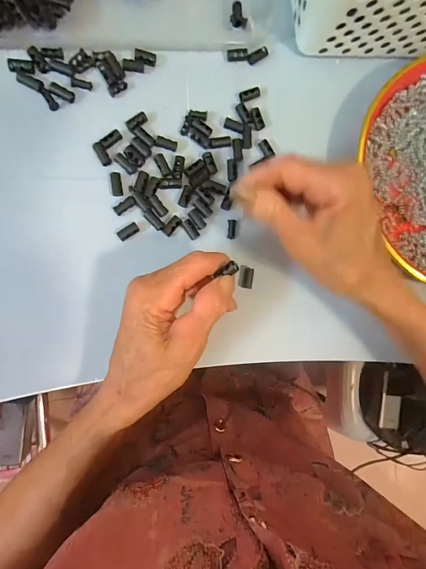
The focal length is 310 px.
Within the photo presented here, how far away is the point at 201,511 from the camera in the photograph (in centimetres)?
20.1

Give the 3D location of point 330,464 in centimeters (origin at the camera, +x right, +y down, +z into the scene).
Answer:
(10.3, 15.8, 27.4)

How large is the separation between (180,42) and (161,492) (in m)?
0.36

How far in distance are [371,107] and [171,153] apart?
0.18 m

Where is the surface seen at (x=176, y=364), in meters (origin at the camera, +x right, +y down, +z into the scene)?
(-0.023, 0.051, 0.197)

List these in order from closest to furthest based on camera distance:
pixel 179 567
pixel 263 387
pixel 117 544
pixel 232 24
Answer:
pixel 179 567
pixel 117 544
pixel 232 24
pixel 263 387

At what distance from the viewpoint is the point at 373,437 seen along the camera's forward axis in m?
0.72

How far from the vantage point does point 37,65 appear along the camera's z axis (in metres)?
0.25

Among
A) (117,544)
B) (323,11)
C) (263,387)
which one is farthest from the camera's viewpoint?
(263,387)

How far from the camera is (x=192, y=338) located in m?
0.20

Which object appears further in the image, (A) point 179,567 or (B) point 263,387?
(B) point 263,387

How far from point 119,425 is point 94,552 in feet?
0.22

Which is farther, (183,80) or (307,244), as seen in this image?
(183,80)

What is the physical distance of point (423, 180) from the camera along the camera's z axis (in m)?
0.30

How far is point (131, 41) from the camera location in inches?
10.40

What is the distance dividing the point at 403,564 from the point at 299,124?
337mm

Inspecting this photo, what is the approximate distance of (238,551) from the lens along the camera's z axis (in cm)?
17.6

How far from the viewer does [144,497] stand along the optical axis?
214 mm

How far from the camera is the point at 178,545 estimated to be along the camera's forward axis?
0.18m

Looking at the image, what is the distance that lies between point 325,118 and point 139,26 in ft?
0.60

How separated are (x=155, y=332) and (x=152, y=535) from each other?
0.12 meters

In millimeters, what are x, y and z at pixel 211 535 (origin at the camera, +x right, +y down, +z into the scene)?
(-1, 147, 183)

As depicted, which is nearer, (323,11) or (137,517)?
(137,517)
